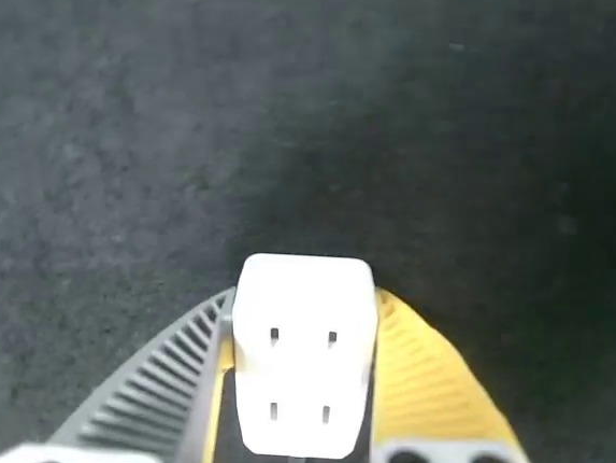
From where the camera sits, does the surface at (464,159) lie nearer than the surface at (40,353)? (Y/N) Y
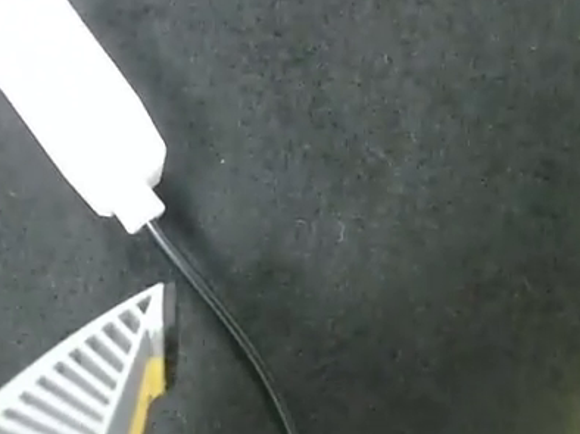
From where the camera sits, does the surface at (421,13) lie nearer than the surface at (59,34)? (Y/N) N
